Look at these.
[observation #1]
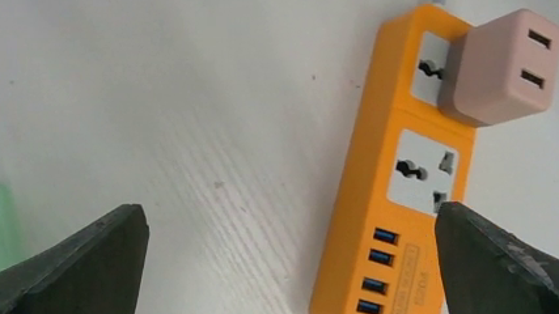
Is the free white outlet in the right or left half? Right
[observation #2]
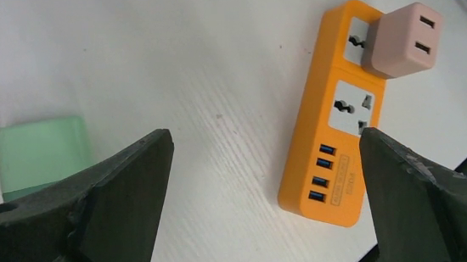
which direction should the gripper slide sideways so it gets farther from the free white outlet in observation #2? Left
